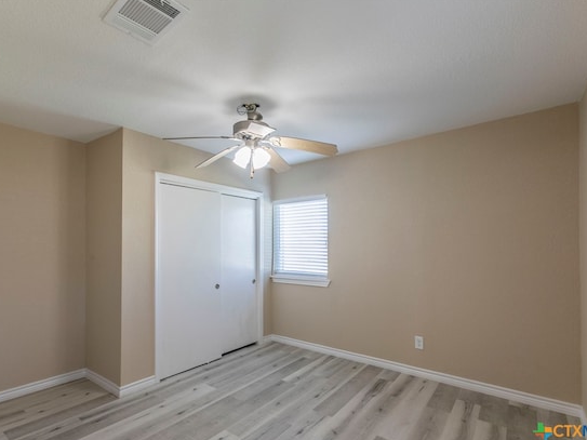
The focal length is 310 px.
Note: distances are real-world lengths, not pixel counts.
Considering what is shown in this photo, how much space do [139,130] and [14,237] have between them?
4.98 feet

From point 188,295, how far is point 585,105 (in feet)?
12.5

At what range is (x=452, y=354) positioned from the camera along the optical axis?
3.08 m

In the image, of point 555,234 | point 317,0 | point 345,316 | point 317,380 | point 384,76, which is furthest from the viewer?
point 345,316

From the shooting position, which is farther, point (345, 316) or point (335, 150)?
point (345, 316)

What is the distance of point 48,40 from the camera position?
165 centimetres

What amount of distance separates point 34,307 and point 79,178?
4.43 feet

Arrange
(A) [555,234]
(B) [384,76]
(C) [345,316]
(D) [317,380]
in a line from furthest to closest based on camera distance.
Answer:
(C) [345,316] > (D) [317,380] > (A) [555,234] > (B) [384,76]

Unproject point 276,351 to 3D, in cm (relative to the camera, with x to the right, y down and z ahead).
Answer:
(-23, 169, 400)

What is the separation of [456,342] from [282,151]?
2701 millimetres

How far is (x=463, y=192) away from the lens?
3084 millimetres

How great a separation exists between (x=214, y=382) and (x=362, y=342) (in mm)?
1702

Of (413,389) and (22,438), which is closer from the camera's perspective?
(22,438)

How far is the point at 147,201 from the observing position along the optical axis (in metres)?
3.09

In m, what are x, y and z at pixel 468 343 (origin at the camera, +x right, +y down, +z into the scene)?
(1.63, 1.16, 3.00)

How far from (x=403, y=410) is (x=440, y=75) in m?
2.58

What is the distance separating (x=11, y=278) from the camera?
276cm

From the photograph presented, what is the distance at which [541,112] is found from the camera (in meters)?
2.74

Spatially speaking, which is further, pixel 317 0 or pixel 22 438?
pixel 22 438

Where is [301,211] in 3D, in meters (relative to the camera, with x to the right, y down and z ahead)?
(0.10, -0.12, 4.33)

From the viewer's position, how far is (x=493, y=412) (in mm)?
2572

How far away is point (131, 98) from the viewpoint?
2361 mm

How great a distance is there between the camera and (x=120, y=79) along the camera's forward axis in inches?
82.0
